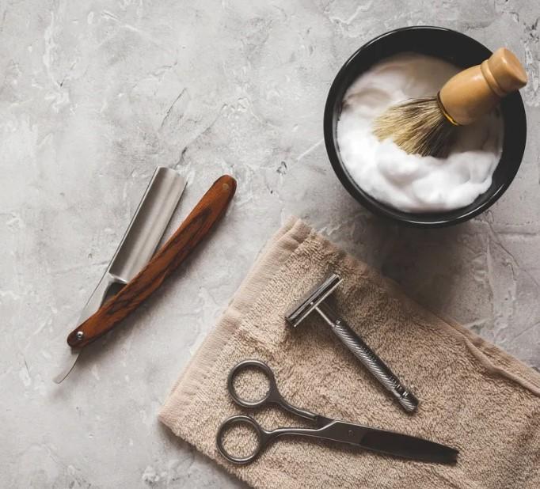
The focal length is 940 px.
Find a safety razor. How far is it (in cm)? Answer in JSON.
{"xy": [350, 339], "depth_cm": 59.8}
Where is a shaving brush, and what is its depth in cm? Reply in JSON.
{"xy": [450, 106], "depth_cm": 51.8}
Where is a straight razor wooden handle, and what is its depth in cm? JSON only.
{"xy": [159, 263], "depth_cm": 60.6}
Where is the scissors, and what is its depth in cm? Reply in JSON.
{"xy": [321, 426], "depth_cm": 60.2}
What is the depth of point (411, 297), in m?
0.615
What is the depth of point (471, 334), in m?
0.608
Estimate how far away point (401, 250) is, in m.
0.617
